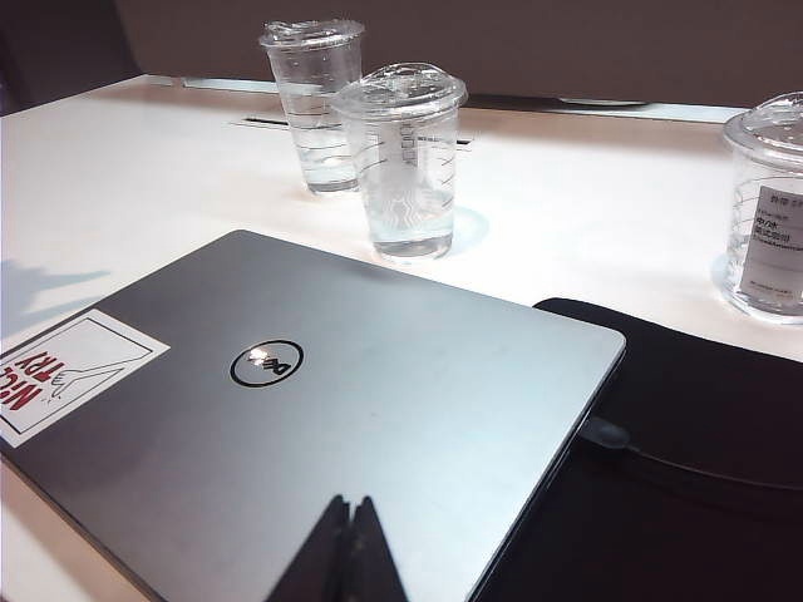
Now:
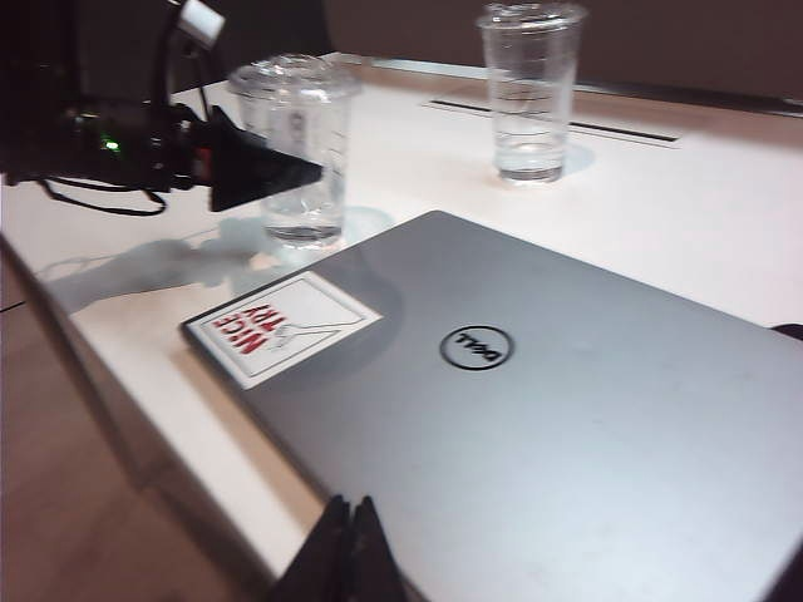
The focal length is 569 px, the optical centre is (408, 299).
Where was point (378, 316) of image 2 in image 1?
[166, 347]
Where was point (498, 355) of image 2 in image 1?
[288, 367]
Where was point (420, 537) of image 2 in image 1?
[194, 566]
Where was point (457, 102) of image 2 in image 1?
[271, 118]
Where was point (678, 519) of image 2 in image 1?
[437, 494]
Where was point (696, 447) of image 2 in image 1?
[459, 423]
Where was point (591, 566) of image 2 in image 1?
hidden
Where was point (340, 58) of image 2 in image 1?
[149, 80]
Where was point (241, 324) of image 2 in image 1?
[13, 377]
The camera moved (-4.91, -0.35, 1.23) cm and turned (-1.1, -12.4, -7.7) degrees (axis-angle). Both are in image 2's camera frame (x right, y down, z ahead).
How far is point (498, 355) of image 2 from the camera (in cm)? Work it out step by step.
Same point in image 1: (288, 367)
Lens distortion: small
Corrected for the turn = (288, 367) rotated by (1.1, 12.4, 7.7) degrees = (406, 346)
Shift in x = 406 − 498 = -92 px
Pixels from centre = 406 − 408 = -2 px
Depth = (focal length × move right − pixels from centre × move ahead) ÷ shift = (569 × (-4.91) − (-2) × 1.23) ÷ (-92) = (-2793.79 − (-2.46)) ÷ (-92) = -2791.33 ÷ (-92) = 30.3 cm
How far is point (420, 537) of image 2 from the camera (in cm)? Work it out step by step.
Same point in image 1: (194, 566)
Lens distortion: small
Corrected for the turn = (194, 566) rotated by (1.1, 12.4, 7.7) degrees = (297, 516)
Shift in x = 297 − 420 = -123 px
Pixels from centre = 297 − 408 = -111 px
Depth = (focal length × move right − pixels from centre × move ahead) ÷ shift = (569 × (-4.91) − (-111) × 1.23) ÷ (-123) = (-2793.79 − (-136.53)) ÷ (-123) = -2657.26 ÷ (-123) = 21.6 cm
